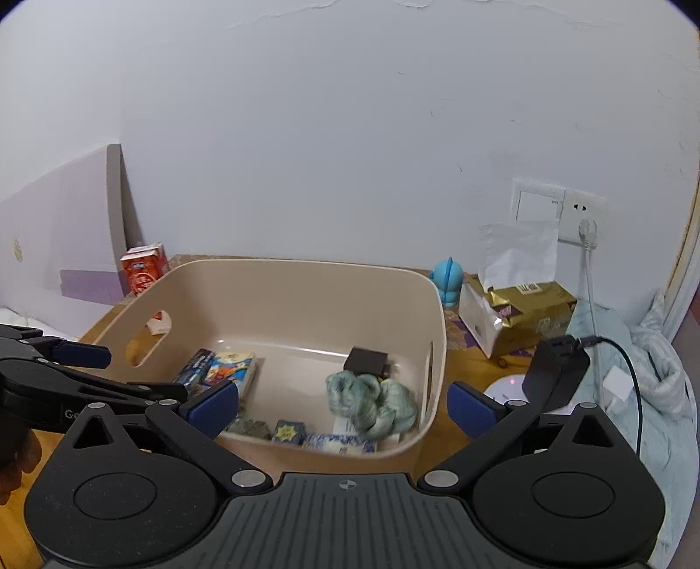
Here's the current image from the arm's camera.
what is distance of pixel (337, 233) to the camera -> It's roughly 539mm from the lens.
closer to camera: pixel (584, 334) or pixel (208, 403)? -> Pixel (208, 403), I think.
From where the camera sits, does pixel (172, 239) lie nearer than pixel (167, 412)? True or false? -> false
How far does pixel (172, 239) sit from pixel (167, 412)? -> I'd say 673mm.
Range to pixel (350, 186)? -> Roughly 489mm.
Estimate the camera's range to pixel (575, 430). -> 66mm from the camera.
